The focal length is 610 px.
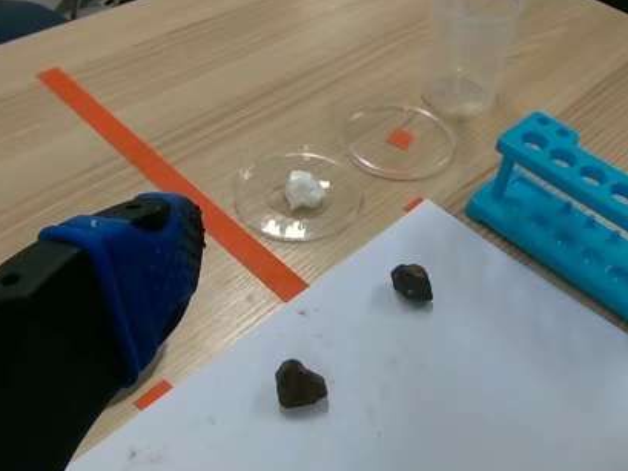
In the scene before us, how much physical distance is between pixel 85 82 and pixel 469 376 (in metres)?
0.40

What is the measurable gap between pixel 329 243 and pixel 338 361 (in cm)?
9.2

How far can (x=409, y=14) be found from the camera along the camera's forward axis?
2.085 feet

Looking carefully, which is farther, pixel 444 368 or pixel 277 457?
pixel 444 368

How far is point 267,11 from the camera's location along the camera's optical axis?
0.63 m

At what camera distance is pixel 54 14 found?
3.881ft

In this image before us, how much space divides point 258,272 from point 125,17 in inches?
13.86

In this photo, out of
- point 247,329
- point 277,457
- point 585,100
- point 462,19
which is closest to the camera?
point 277,457

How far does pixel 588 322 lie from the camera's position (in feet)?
1.21

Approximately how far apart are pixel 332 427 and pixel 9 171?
0.30m

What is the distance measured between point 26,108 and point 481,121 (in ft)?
1.22

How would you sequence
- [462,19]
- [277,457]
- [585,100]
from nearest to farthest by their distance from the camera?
[277,457], [462,19], [585,100]

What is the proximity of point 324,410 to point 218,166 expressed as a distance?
0.21 m

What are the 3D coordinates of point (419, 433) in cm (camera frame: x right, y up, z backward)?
(5.7, -10.7, -32.2)

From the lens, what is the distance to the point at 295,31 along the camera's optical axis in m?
0.60

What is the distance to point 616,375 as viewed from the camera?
343 mm

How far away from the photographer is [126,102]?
51.8cm

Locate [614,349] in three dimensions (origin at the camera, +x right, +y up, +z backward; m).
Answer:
(0.186, -0.071, -0.356)

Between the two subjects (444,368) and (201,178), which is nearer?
(444,368)

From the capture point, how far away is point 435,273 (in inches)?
15.58

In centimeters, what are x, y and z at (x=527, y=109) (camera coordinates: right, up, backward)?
(19.1, 11.3, -52.3)

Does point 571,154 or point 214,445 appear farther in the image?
point 571,154

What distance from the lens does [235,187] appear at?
1.473 ft
